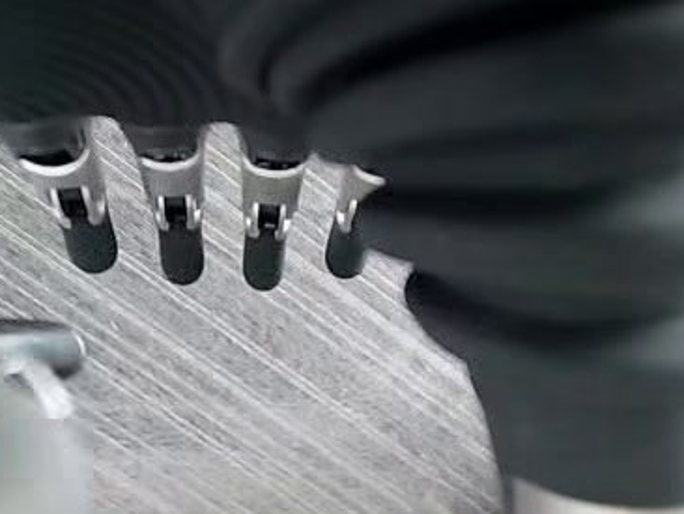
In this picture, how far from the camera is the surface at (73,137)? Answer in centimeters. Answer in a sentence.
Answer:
Along the camera's viewing axis, the surface at (73,137) is 13.0 centimeters out.
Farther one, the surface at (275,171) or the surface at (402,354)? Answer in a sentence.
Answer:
Between the surface at (275,171) and the surface at (402,354), the object deeper in the scene is the surface at (402,354).
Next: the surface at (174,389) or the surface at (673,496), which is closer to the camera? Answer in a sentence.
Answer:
Between the surface at (673,496) and the surface at (174,389), the nearer to the camera turns out to be the surface at (673,496).
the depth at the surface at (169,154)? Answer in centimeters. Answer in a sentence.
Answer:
Measured from the camera, the surface at (169,154) is 15.4 centimeters away.
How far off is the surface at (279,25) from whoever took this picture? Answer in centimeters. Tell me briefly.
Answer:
The surface at (279,25) sits 6.7 centimeters from the camera.
